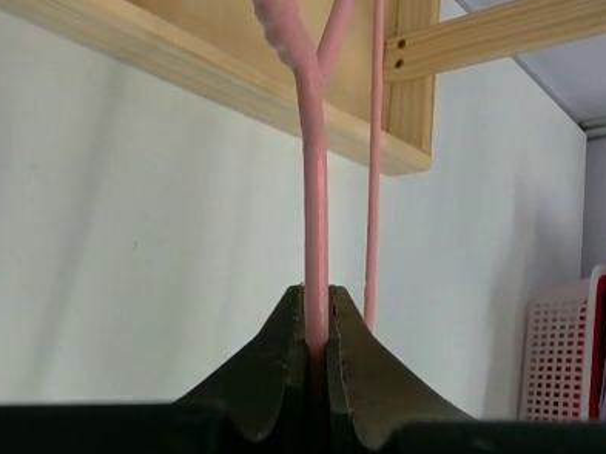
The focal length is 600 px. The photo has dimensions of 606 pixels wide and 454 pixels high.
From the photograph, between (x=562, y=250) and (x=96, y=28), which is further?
(x=562, y=250)

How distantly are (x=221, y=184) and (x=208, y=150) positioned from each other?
2.9 centimetres

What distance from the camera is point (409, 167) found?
60.0 cm

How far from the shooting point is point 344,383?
0.09 meters

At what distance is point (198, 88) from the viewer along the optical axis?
1.524 ft

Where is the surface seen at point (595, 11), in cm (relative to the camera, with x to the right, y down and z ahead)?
(23.3, -17.1, 47.1)

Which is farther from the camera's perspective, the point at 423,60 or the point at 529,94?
the point at 529,94

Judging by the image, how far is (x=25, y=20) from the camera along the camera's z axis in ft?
1.27

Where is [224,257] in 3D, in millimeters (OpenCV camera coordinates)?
(-62, 24, 479)

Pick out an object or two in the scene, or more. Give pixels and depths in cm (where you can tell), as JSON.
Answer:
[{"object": "hanger", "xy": [316, 184]}, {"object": "pale basket", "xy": [563, 355], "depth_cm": 73.7}]

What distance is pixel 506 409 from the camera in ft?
2.48

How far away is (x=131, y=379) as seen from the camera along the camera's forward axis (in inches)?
16.44

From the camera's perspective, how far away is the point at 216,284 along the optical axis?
1.550ft

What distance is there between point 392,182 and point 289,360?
554 mm

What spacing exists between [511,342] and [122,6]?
624 mm

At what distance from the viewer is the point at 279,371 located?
0.297ft

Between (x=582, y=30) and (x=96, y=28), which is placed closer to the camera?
(x=96, y=28)

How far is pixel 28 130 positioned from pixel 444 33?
1.291ft
